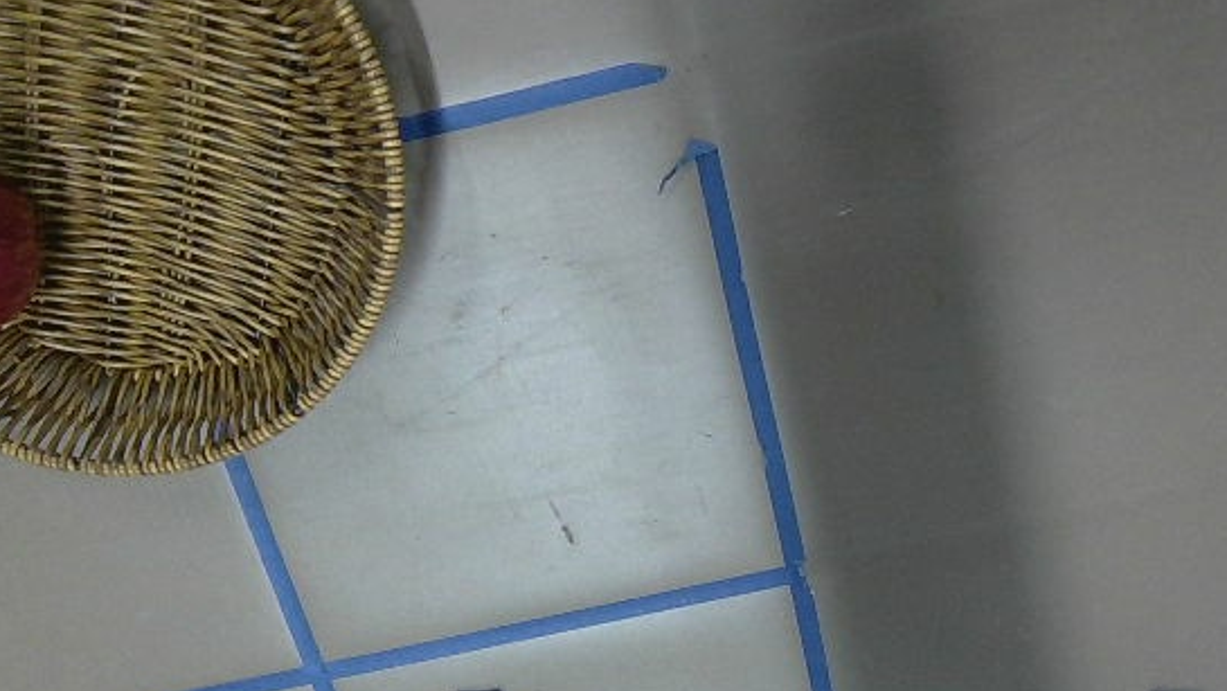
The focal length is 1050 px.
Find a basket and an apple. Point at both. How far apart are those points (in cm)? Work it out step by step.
Basket: pixel (194, 118), depth: about 42.1 cm
Apple: pixel (14, 219), depth: about 40.0 cm
Gap in the image plane: about 7.3 cm
Depth gap = 42.1 - 40.0 = 2.1 cm
Straight-line distance = sqrt(gap in the image plane^2 + depth gap^2) = sqrt(7.3^2 + 2.1^2) = 7.6 cm
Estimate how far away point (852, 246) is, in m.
0.451
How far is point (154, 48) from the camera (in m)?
0.412
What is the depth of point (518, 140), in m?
0.434
